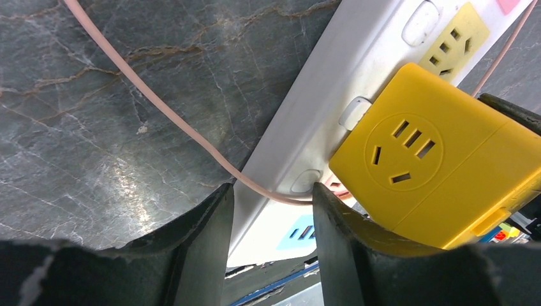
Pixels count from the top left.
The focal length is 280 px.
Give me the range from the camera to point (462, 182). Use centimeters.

around 9.4 cm

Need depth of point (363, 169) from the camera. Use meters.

around 0.120 m

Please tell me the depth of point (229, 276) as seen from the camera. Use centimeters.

around 23.7 cm

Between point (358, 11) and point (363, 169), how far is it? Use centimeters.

around 6.5 cm

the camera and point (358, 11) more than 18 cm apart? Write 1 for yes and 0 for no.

0

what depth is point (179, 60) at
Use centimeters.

around 10.4 cm

